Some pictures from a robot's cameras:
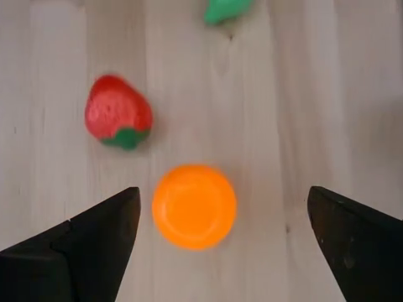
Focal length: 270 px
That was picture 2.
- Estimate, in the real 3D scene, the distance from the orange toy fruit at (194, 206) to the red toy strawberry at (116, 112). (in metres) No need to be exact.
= 0.07
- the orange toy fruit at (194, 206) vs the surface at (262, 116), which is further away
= surface at (262, 116)
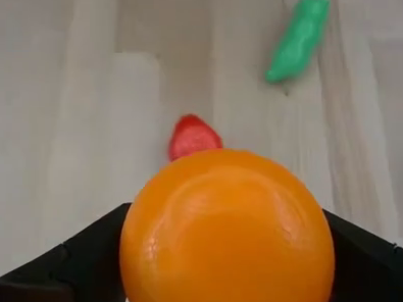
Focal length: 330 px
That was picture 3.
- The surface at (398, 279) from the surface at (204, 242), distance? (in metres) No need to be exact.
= 0.04
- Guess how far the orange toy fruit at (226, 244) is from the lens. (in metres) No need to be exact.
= 0.07
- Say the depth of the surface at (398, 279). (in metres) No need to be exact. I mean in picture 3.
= 0.06
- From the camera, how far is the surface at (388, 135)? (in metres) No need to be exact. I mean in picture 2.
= 0.20
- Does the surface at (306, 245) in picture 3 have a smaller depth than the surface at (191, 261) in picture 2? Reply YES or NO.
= YES
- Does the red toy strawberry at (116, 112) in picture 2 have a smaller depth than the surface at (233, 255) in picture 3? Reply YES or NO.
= NO
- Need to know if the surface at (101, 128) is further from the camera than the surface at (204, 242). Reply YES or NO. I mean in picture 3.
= YES
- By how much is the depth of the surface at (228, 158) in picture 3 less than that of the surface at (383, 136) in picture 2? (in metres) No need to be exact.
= 0.12
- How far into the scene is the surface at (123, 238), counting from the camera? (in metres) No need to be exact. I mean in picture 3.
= 0.08
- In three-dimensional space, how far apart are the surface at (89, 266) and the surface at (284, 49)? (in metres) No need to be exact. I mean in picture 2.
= 0.19
